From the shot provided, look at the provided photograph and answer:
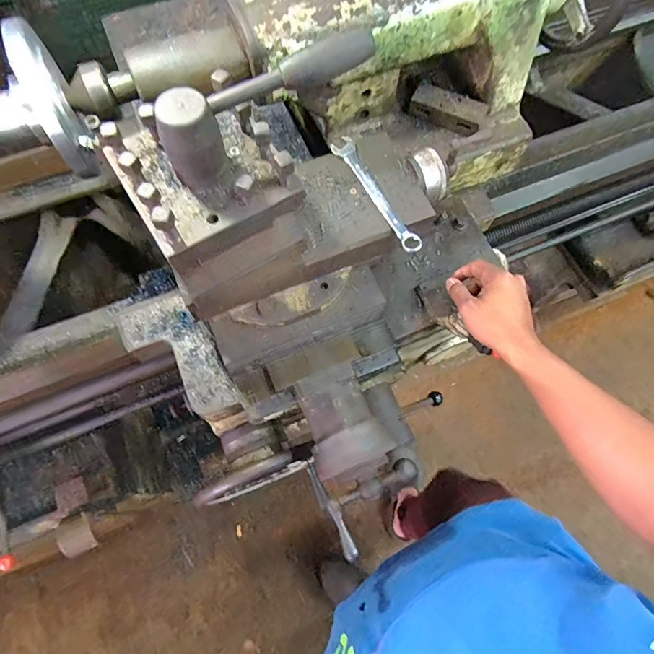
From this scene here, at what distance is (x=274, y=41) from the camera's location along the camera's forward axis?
0.489 m

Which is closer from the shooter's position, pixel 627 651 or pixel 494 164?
pixel 627 651

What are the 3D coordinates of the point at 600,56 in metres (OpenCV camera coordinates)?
(0.692, -0.684, 1.110)

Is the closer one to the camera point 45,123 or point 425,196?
point 45,123

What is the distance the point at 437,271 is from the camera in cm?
63.5

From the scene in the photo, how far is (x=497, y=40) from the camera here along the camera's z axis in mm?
601

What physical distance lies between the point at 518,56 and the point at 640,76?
26.81 inches

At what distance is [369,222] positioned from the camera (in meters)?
0.527

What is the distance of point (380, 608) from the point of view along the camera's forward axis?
1.826ft

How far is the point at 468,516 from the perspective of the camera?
656 millimetres

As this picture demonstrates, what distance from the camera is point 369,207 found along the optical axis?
53.1 centimetres

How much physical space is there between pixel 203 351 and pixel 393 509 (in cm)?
96.9

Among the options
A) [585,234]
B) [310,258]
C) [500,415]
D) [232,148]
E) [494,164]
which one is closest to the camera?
[232,148]

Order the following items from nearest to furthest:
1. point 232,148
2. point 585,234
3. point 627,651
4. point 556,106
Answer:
point 627,651 < point 232,148 < point 556,106 < point 585,234

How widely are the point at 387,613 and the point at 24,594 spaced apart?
1.240m

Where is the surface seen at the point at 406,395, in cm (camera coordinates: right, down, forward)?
(25.3, 21.8, 140.4)

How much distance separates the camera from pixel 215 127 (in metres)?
0.366

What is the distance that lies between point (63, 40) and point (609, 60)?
1827mm

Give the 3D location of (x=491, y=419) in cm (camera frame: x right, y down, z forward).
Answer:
(51.3, 28.8, 137.0)

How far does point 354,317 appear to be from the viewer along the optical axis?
1.872ft

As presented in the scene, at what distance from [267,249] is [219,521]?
3.715 feet

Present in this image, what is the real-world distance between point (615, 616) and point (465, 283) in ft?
1.211

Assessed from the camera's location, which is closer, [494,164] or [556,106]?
[494,164]
